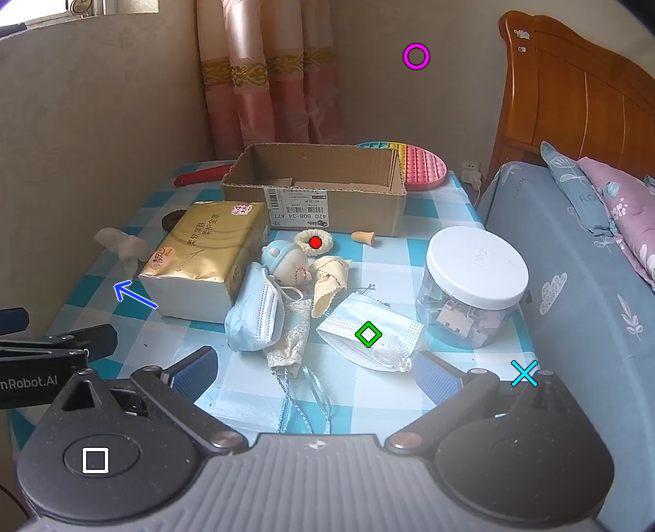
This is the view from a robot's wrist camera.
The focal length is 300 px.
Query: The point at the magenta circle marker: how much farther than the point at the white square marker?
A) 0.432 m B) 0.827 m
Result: B) 0.827 m
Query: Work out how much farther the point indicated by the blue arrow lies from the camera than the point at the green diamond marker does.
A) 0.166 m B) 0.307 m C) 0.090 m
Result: C) 0.090 m
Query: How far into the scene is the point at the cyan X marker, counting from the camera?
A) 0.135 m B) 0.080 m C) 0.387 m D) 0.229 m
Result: D) 0.229 m
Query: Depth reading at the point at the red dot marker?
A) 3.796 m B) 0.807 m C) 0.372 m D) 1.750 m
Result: C) 0.372 m
